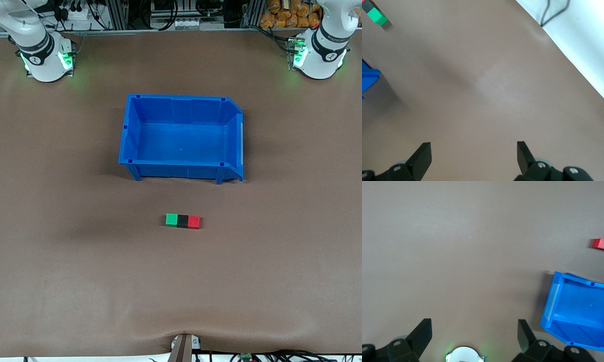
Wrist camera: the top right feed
What's the length of the vector from the green cube located at (377, 16) to the spot at (483, 69) (centimetres)? Tell me briefly. Answer: About 40.0 cm apart.
Figure out whether the spot at (430, 161) or the spot at (528, 142) is nearer the camera. Tell me briefly. Answer: Should be the spot at (430, 161).
Nearer to camera: the green cube located at (377, 16), or the white floor located at (574, 34)? Tell me briefly. Answer: It's the green cube.
i need the depth for the spot at (473, 130)
Report lengths in centimetres. Tell me briefly. Answer: I'd say 57.3 cm.
What's the distance to the spot at (483, 69) from the camera position (centimetres)? Tell me briefly. Answer: 55.3 cm, roughly.
Range to the spot at (420, 55) (centimetres)? Tell me briefly. Answer: The camera is 53.9 cm from the spot at (420, 55).
What's the spatial distance between the spot at (473, 130) and the white floor located at (574, 34) (centimetres)? Tell me briefly. Answer: It comes to 53.8 cm.
What's the depth of the spot at (455, 121) in this frame (centimetres)? Tell me briefly. Answer: Roughly 56.7 cm.
